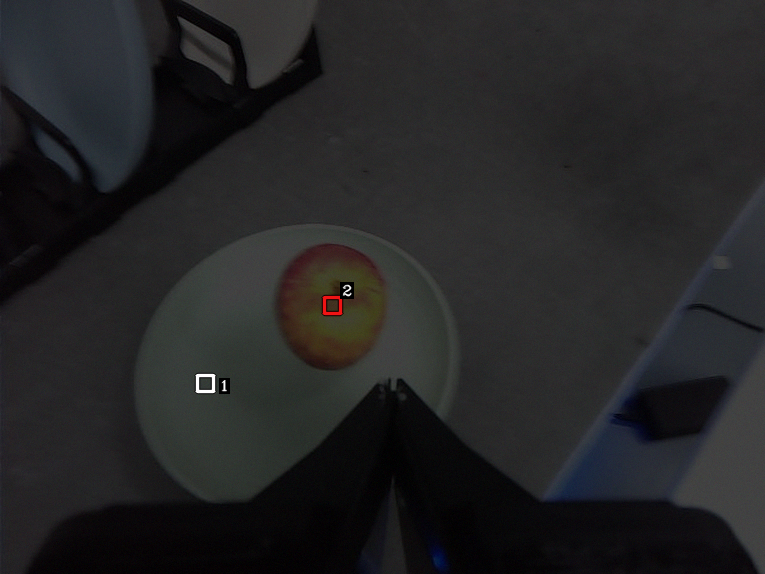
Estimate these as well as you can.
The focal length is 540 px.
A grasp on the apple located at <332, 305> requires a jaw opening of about 2.7 inches.
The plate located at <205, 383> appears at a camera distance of 14.0 inches.
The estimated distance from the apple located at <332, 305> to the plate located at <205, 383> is 4.4 inches.
